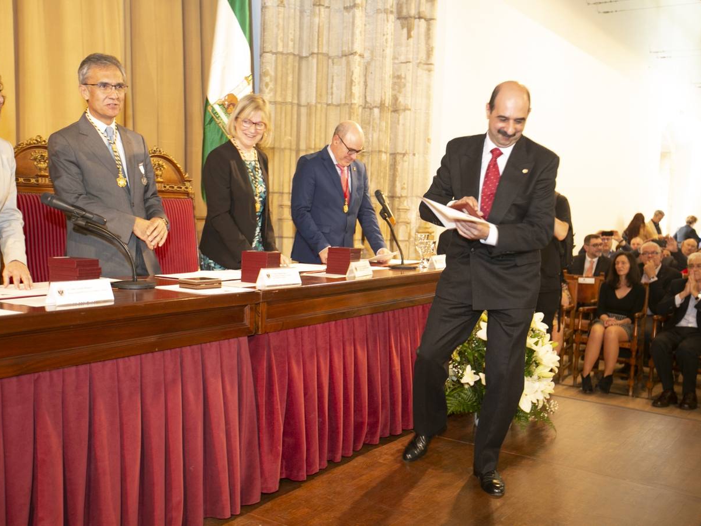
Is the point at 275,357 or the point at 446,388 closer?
the point at 275,357

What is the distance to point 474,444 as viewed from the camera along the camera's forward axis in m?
3.06

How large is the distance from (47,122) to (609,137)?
372 inches

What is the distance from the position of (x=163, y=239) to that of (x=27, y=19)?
195 centimetres

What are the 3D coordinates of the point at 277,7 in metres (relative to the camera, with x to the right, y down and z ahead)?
(-0.52, -1.81, 4.81)

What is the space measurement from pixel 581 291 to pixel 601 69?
19.7ft

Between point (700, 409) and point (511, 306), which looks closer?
point (511, 306)

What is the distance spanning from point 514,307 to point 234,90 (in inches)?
108

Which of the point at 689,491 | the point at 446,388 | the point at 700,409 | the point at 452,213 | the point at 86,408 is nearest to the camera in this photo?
the point at 86,408

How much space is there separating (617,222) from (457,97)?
633 cm

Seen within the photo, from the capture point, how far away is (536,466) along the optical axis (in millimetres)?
3003

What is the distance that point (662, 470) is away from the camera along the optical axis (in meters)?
3.06

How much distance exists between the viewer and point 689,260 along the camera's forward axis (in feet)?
16.4

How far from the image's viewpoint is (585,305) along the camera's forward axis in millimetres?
5721

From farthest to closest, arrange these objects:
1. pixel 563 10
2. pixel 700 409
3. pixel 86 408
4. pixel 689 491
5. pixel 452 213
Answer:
pixel 563 10
pixel 700 409
pixel 689 491
pixel 452 213
pixel 86 408

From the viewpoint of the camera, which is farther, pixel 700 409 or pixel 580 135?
pixel 580 135

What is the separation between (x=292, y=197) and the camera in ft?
11.7

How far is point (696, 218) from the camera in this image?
14590mm

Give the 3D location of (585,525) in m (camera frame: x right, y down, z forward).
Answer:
(0.83, 0.93, 2.42)

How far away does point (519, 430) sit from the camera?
3.55 metres

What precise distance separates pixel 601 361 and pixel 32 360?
17.3 feet

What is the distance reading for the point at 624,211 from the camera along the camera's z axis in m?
12.2

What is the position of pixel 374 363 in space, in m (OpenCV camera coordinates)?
(0.11, 0.44, 3.01)
